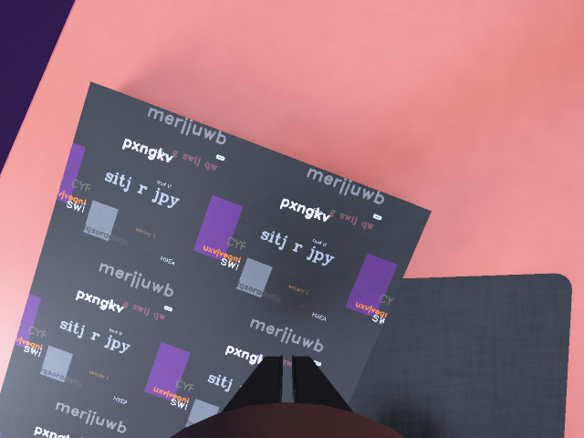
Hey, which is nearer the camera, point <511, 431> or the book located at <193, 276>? book located at <193, 276>
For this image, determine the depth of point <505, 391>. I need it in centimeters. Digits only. 20.7
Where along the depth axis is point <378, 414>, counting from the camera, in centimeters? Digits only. 21.0
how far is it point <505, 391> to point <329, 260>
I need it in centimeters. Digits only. 11.9
